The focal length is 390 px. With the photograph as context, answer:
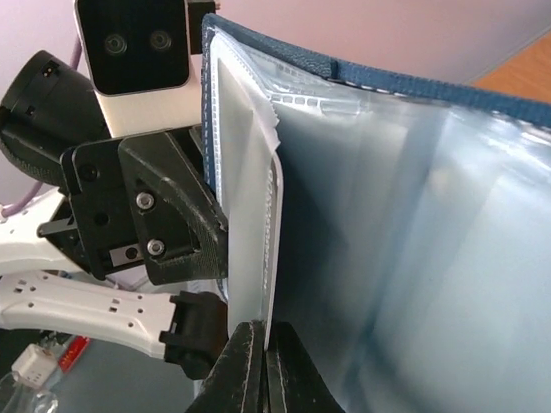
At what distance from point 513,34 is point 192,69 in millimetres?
722

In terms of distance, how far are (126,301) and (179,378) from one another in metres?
0.218

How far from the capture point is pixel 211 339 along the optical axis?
439 millimetres

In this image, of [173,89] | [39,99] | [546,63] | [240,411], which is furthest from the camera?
[546,63]

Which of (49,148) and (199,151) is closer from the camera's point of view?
(199,151)

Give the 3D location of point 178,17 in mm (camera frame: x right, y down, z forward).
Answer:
(-39, -77, 157)

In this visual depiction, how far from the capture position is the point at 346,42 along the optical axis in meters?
0.627

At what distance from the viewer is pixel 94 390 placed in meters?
0.683

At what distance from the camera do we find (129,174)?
0.156 meters

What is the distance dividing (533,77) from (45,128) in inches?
25.11

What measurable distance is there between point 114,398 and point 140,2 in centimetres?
66.9

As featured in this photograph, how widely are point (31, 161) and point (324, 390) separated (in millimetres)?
243

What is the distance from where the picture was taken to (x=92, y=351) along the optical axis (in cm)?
75.8

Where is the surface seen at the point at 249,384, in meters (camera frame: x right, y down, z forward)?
(-0.004, 0.029, 0.065)

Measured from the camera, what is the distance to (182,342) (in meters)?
0.426

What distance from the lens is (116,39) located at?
0.492 ft

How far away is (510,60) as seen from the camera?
623 millimetres

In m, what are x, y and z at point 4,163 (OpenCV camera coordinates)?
(-0.437, -0.069, 0.614)

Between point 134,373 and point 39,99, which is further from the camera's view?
point 134,373

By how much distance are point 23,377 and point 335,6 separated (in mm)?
865

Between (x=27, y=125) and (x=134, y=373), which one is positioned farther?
(x=134, y=373)

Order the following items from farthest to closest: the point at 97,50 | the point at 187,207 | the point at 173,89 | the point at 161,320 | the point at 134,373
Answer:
the point at 134,373 → the point at 161,320 → the point at 173,89 → the point at 97,50 → the point at 187,207

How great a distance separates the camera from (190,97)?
17.3 cm
